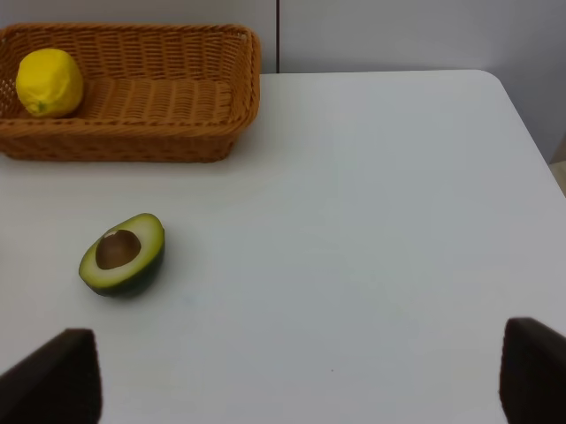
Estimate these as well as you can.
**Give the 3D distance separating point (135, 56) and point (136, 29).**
0.034 m.

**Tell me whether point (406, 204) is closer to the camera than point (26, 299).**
Nope.

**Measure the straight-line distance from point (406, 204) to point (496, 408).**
0.207 m.

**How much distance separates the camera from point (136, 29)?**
0.626 m.

